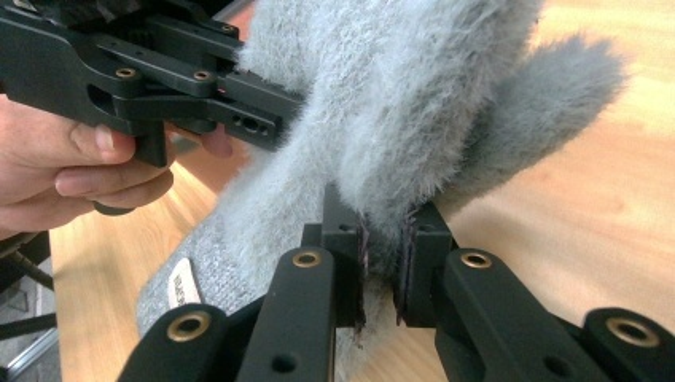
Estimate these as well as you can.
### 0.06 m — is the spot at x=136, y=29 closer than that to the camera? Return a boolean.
false

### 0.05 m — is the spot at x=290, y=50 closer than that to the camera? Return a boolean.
false

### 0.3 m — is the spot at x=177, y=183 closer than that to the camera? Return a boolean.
false

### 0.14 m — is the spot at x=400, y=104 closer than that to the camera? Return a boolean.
true

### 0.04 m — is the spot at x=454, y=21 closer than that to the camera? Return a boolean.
false

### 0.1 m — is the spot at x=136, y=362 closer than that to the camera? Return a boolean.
true

